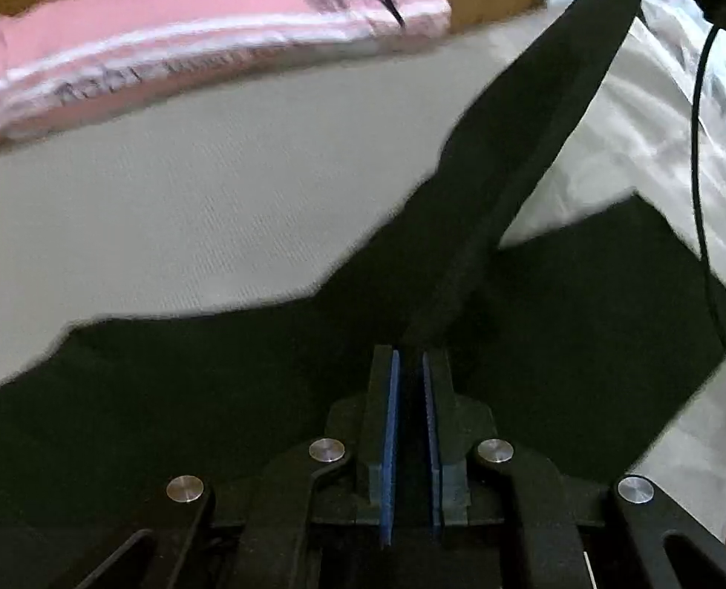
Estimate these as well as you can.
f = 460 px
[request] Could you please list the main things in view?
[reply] I can see a black piece of cloth that looks like clothing, a pink item with white stripes and dark lettering, a pale surface, some crumpled whitish material, a thin black cord and the gripper.
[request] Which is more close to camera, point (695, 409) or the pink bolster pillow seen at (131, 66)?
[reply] Point (695, 409).
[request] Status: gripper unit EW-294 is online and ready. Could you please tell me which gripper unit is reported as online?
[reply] The gripper unit reported as online is EW-294.
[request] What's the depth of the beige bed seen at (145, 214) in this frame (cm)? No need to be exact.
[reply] Approximately 32 centimetres.
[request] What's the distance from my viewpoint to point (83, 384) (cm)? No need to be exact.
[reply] Approximately 22 centimetres.
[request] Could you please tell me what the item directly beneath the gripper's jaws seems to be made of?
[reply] It seems to be made of soft woven or knitted fabric.
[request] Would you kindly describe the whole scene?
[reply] A dark gripper reaches in from the bottom of the view over a black garment-like cloth spread on a pale, fabric-looking surface. A pink item with white stripes and lettering lies at the upper left. On the right there is crumpled whitish material, with a thin black cord hanging in front of it.
